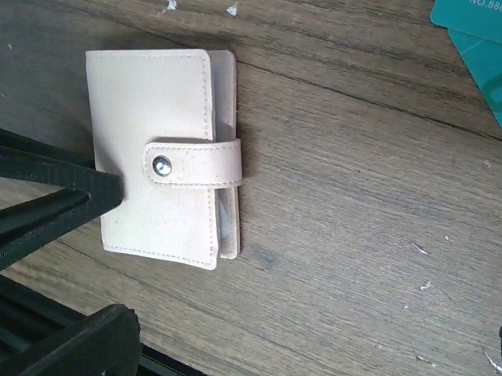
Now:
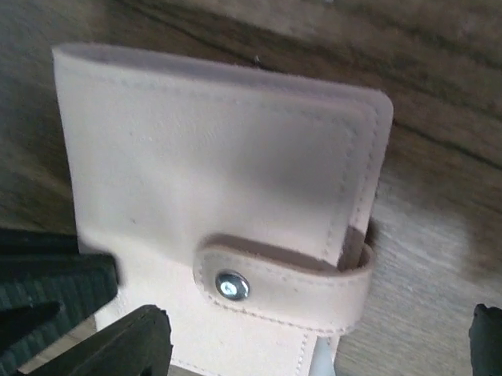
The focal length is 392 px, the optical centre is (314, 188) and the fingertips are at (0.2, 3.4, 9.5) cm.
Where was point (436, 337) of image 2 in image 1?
[316, 209]
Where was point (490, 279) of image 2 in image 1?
[337, 159]
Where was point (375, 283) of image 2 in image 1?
[271, 173]
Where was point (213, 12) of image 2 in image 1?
[182, 28]
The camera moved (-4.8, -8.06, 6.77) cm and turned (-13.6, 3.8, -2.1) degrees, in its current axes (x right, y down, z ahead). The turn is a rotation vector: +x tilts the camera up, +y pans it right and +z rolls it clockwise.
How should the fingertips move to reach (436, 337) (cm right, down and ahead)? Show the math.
Match in image 1: (316, 209)
Lens distortion: small
Corrected for the turn = (316, 209) rotated by (13.6, -3.8, 2.1) degrees = (291, 115)
Disparity in y = 115 − 337 = -222 px
Pixels from centre = 115 − 188 = -73 px
Depth = (focal length × move down − pixels from centre × move ahead) ÷ disparity = (392 × (-8.06) − (-73) × 6.77) ÷ (-222) = (-3159.52 − (-494.21)) ÷ (-222) = -2665.31 ÷ (-222) = 12.0 cm
Right of the camera = (x − centre x) × depth ÷ focal length = (436 − 314) × 12.0 ÷ 392 = 3.7 cm
Down from the camera = (y − centre y) × depth ÷ focal length = (337 − 188) × 12.0 ÷ 392 = 4.6 cm
From the fingertips = (right, down, depth) − fingertips = (3.7, 4.6, 12.0) − (0.2, 3.4, 9.5) = (3.5, 1.2, 2.5) cm
Between the fingers? no
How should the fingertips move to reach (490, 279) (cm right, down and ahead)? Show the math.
Match in image 1: (337, 159)
Lens distortion: small
Corrected for the turn = (337, 159) rotated by (13.6, -3.8, 2.1) degrees = (314, 62)
Disparity in y = 62 − 279 = -217 px
Pixels from centre = 62 − 188 = -126 px
Depth = (focal length × move down − pixels from centre × move ahead) ÷ disparity = (392 × (-8.06) − (-126) × 6.77) ÷ (-217) = (-3159.52 − (-853.02)) ÷ (-217) = -2306.5 ÷ (-217) = 10.6 cm
Right of the camera = (x − centre x) × depth ÷ focal length = (490 − 314) × 10.6 ÷ 392 = 4.8 cm
Down from the camera = (y − centre y) × depth ÷ focal length = (279 − 188) × 10.6 ÷ 392 = 2.5 cm
From the fingertips = (right, down, depth) − fingertips = (4.8, 2.5, 10.6) − (0.2, 3.4, 9.5) = (4.6, -0.9, 1.1) cm
Between the fingers? maybe
